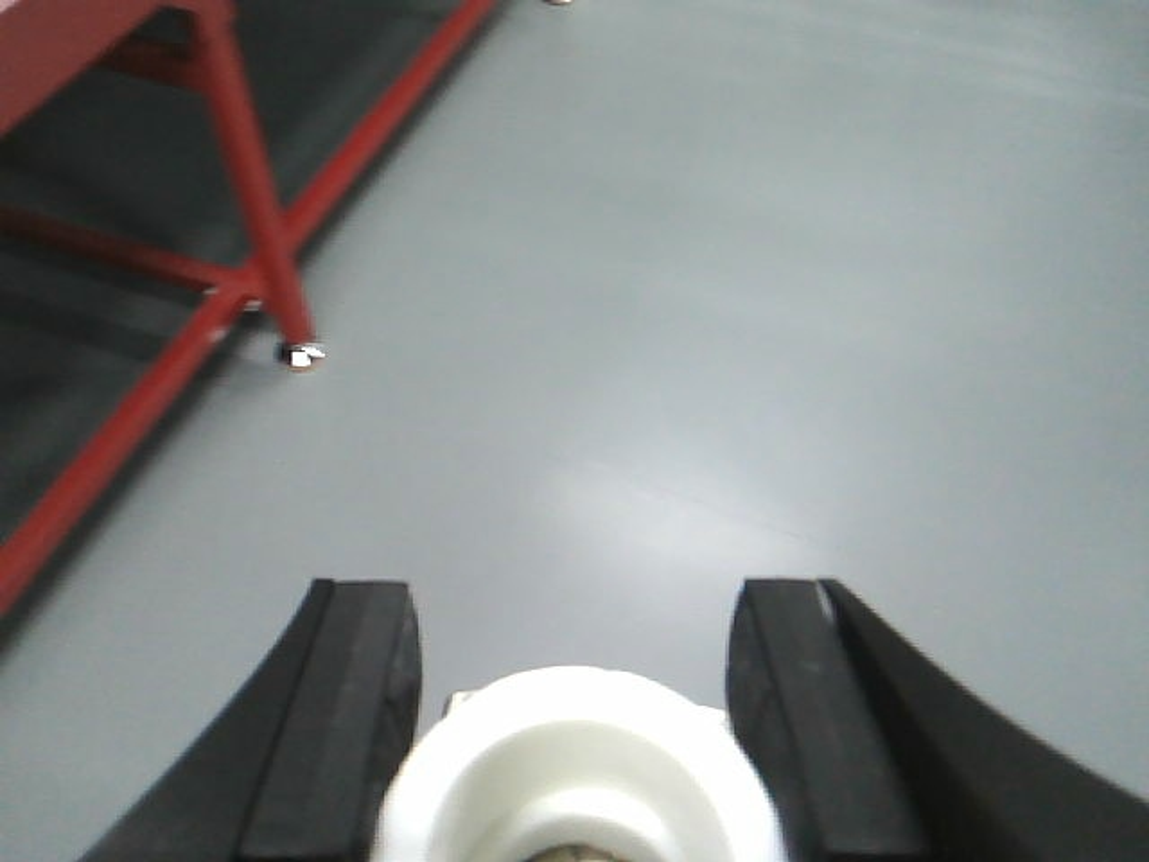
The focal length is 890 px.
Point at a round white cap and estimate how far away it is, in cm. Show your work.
Position in the image: (584, 764)
Opposite edges: (404, 764), (751, 764)
Size in the image = 751 - 404 = 347 px
Physical size ~ 3.9 cm
Depth = focal length * physical size / size in the image = 890 * 3.9 / 347 = 10.0 cm
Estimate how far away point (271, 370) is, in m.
1.536
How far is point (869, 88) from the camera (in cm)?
216.7
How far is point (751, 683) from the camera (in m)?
0.115
